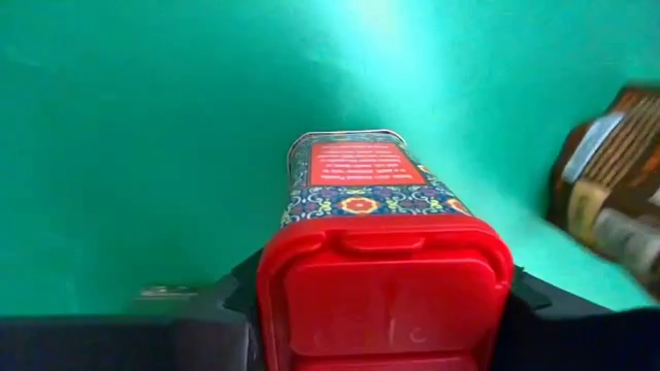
Operator: What depth does the camera see the spot at 473,25 at? Answer in a sentence.
Robot: The estimated depth of the spot at 473,25 from the camera is 13.4 centimetres.
Operator: Give the 3D distance separating the red-capped patterned tin at 356,186 and the spot at 473,25. Answer in a sentence.
Robot: A string stretched from the red-capped patterned tin at 356,186 to the spot at 473,25 would measure 9.6 centimetres.
Operator: How far apart, point to point, are the spot at 440,305 and the spot at 10,307? Answer in a sentence.
Robot: Between the spot at 440,305 and the spot at 10,307, the distance is 21.2 centimetres.
Operator: How far off is the red-capped patterned tin at 356,186 from whoever took this picture? Answer in a sentence.
Robot: By my estimate, the red-capped patterned tin at 356,186 is 8.5 centimetres from the camera.
